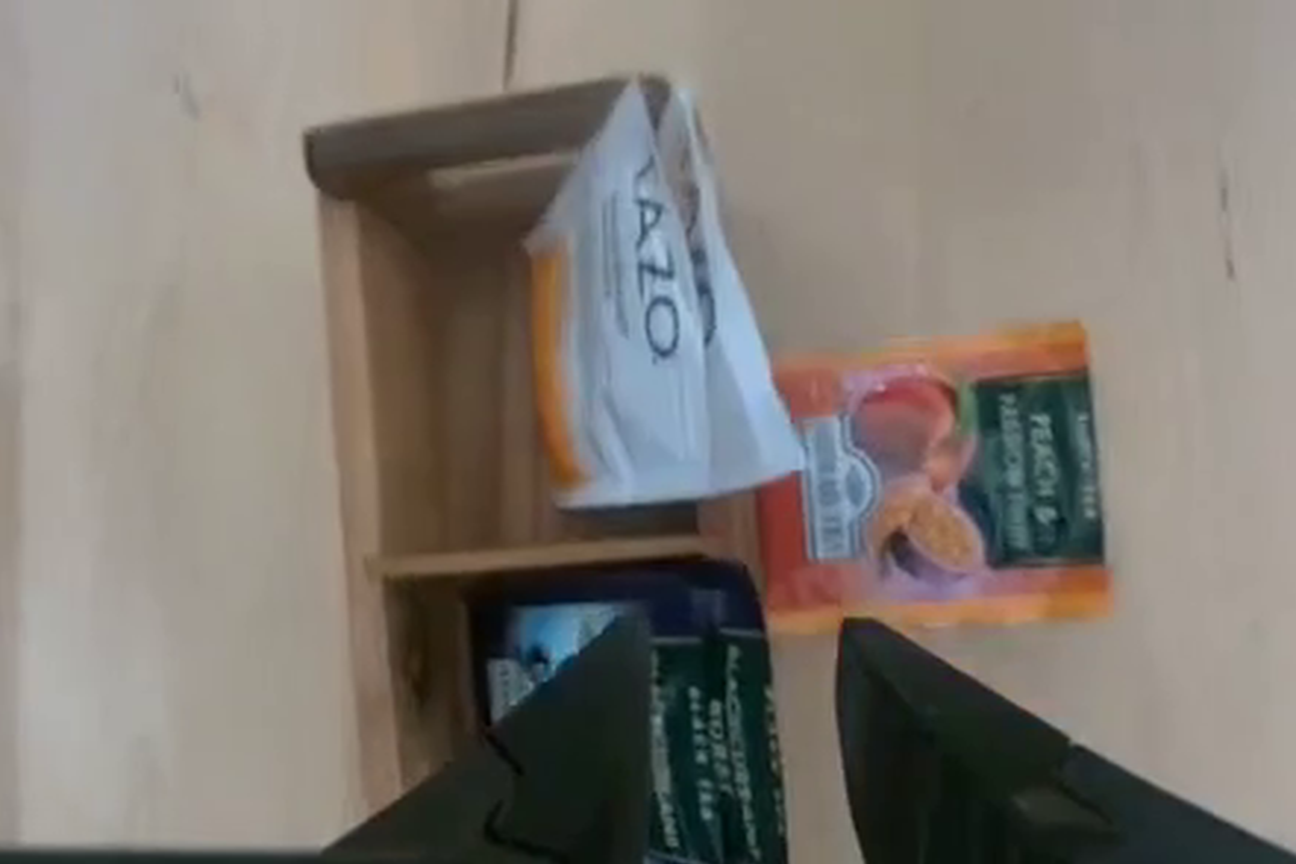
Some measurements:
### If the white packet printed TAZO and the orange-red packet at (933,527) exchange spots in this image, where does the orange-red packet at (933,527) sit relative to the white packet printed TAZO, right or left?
Left

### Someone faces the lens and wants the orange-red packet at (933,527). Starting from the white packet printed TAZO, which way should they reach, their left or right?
Left

